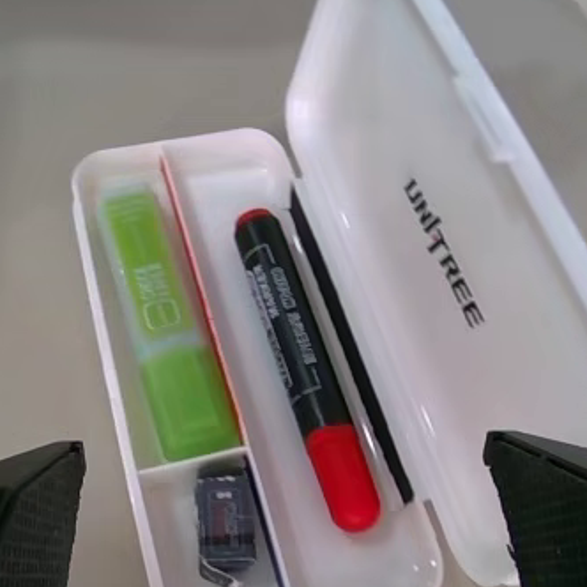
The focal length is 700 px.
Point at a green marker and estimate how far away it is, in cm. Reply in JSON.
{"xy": [186, 389], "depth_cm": 23.3}
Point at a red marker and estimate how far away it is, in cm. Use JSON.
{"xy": [319, 405], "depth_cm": 23.0}
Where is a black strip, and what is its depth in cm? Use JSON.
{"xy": [312, 248], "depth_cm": 26.8}
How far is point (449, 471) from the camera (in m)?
0.21
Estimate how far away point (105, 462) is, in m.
0.24
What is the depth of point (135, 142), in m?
0.31
